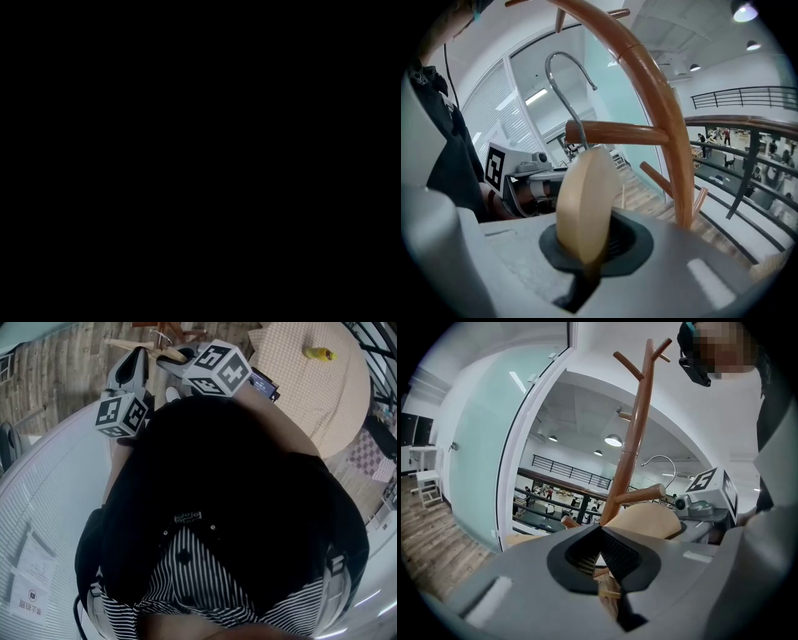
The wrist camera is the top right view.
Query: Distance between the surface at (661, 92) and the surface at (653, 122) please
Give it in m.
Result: 0.030 metres
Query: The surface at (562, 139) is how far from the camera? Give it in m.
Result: 3.525 metres
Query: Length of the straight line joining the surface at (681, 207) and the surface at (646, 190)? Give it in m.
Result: 1.580 metres
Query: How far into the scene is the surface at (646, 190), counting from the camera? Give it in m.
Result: 1.460 metres
